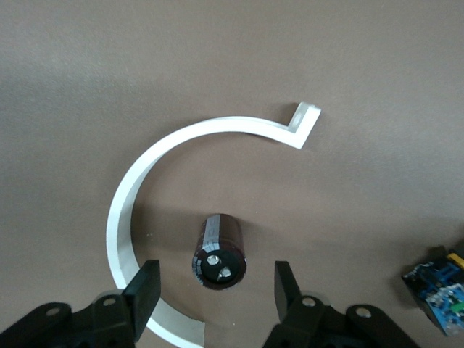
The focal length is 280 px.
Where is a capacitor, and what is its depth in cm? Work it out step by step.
Pixel: (218, 250)
Edge pixels: (195, 251), (243, 251)
Size in the image = 243 - 195 = 48 px
True size ≈ 2.6 cm
Depth = focal length · true size / size in the image = 280 · 2.6 / 48 = 15.2 cm
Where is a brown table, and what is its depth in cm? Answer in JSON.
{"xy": [377, 72], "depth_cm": 17.5}
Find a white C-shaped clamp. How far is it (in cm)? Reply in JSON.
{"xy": [145, 174], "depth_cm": 17.2}
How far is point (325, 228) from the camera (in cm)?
19.6
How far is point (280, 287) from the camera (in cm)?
13.5
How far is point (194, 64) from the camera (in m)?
0.17
